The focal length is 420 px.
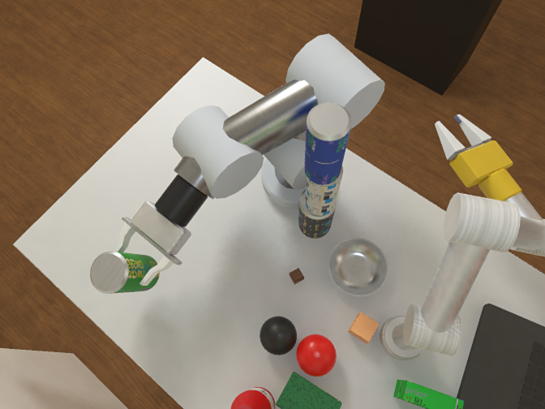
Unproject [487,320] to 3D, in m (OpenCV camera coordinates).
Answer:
(0.389, 0.210, 0.760)

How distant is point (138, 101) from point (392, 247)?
1.36 m

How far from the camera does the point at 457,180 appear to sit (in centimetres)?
158.4

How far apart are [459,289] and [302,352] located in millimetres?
303

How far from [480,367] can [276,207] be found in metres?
0.47

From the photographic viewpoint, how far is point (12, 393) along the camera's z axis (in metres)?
0.92

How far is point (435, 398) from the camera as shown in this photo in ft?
2.17

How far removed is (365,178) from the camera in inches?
34.94

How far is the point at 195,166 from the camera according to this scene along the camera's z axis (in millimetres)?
679

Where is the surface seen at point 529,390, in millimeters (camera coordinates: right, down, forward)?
(437, 316, 715)

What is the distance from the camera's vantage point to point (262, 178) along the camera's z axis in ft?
2.83

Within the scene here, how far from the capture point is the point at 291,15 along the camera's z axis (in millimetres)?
1921

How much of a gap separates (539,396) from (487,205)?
1.490ft

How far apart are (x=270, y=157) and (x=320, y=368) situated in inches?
14.63

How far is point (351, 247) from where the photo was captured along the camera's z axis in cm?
82.2

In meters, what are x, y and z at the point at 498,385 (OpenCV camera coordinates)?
(0.387, 0.309, 0.721)

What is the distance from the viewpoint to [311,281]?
2.671ft

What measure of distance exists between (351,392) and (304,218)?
31.6cm
